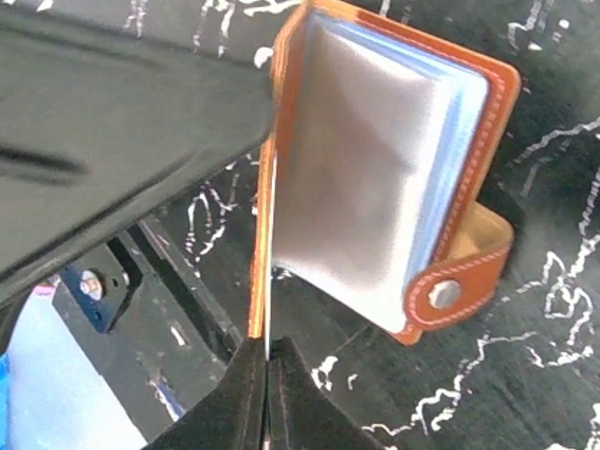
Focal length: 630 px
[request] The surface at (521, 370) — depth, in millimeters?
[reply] 207 mm
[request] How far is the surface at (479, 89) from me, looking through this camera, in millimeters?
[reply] 143 mm
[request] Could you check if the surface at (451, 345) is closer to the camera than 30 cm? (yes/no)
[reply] yes
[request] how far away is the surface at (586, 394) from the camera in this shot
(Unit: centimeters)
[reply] 19.4 cm
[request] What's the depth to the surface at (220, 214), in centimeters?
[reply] 28.4 cm
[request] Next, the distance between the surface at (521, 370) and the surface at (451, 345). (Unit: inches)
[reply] 1.0 in
